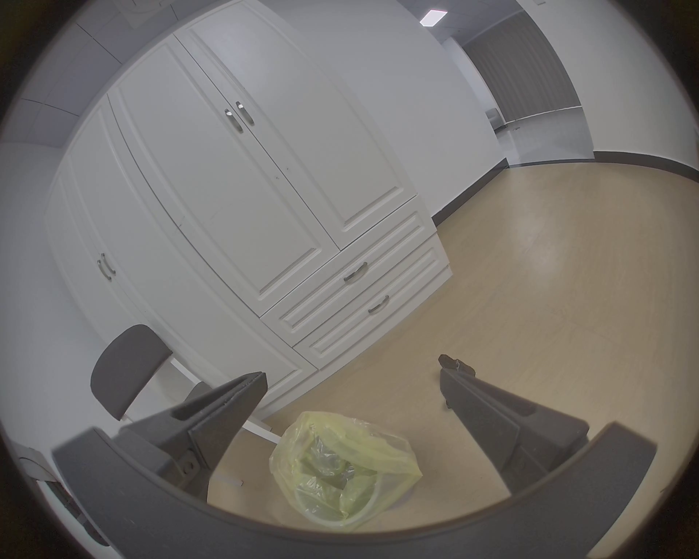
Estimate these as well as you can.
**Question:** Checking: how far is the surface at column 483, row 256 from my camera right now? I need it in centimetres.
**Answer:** approximately 83.5 cm

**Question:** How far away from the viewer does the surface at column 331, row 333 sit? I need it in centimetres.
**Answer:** approximately 77.1 cm

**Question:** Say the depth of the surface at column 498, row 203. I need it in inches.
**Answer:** approximately 42.4 in

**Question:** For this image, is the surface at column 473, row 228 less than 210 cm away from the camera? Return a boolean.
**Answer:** true

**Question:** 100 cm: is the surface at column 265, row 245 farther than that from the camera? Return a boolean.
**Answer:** false

